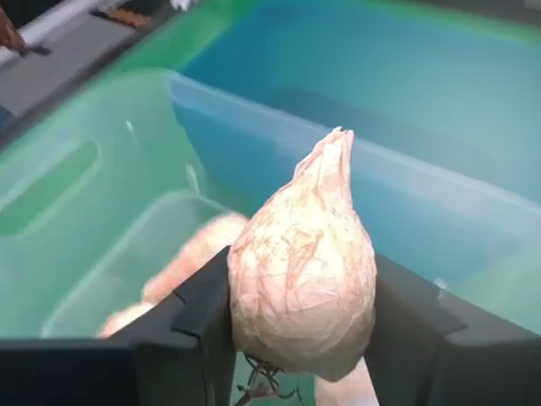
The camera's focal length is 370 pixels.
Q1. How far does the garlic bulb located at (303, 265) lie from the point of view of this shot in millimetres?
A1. 78 millimeters

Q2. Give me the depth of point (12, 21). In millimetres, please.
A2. 1850 millimeters

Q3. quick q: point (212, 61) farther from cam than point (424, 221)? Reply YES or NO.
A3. YES

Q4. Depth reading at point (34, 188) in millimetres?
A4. 161 millimeters

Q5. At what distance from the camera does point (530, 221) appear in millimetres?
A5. 133 millimeters

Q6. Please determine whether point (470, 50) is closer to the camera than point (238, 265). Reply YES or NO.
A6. NO

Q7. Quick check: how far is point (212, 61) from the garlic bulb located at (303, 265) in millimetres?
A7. 181 millimeters

